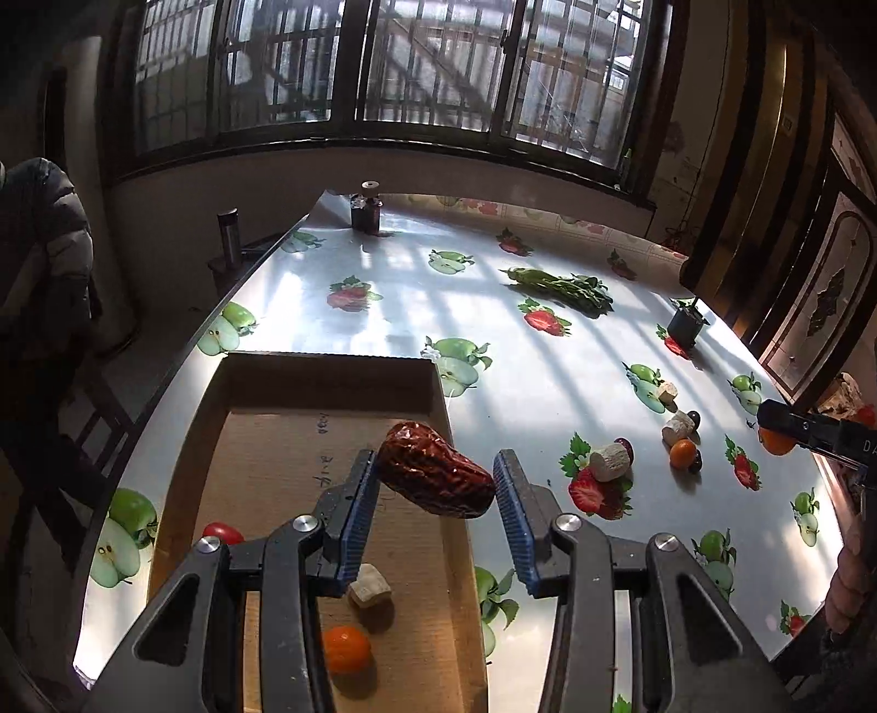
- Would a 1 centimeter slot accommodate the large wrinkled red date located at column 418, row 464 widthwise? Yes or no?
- No
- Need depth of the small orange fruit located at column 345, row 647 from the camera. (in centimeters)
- 13.5 centimeters
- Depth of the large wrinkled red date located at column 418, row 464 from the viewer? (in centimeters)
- 10.7 centimeters
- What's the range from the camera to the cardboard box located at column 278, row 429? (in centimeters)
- 26.5 centimeters
